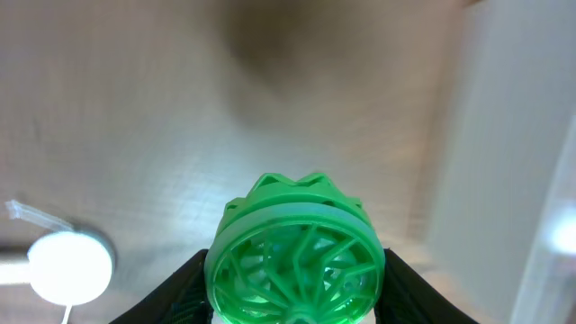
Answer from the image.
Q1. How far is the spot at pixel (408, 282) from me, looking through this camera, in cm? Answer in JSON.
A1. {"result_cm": 7.2}

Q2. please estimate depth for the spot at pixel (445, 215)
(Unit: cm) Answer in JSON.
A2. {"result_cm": 24.0}

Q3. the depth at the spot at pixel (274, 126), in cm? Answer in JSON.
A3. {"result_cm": 20.3}

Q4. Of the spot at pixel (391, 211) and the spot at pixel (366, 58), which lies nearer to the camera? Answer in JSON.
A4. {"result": "spot at pixel (366, 58)"}

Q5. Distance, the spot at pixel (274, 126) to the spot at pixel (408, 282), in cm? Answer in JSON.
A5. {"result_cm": 14.8}

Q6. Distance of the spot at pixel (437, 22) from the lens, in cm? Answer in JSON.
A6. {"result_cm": 20.2}

